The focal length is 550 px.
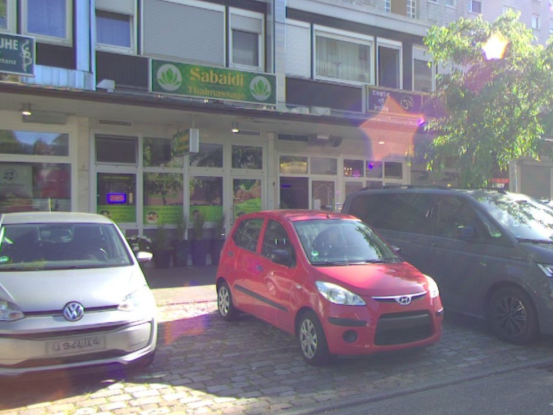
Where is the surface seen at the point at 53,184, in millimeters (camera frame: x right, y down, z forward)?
(-4939, -482, 12635)

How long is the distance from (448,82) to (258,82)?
503 cm

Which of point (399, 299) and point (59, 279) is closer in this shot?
point (59, 279)

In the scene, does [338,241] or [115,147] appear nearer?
[338,241]

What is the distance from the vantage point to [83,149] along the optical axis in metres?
12.8

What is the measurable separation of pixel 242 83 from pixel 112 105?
9.14 ft

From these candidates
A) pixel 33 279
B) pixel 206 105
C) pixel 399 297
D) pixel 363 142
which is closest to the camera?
pixel 33 279

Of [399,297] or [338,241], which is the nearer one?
[399,297]

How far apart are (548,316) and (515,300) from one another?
1.48 ft

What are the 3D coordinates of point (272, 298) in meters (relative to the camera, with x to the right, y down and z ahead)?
(-0.04, 1.00, 6.31)

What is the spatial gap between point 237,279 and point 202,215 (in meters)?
7.01

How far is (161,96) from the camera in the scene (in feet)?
37.5

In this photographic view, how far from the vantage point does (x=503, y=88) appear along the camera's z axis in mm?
10843

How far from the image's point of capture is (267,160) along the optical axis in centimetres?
1493

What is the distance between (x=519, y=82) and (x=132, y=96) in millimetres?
7360

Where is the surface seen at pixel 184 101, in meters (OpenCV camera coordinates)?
(-1.91, -2.13, 11.69)

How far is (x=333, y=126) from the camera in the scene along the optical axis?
14.4 meters

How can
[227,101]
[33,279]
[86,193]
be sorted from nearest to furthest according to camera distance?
[33,279]
[86,193]
[227,101]

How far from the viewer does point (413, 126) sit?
47.7 ft

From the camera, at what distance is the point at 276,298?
627 centimetres

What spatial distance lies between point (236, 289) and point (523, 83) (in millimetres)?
6015

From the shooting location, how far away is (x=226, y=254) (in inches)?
300

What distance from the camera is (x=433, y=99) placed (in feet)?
32.4
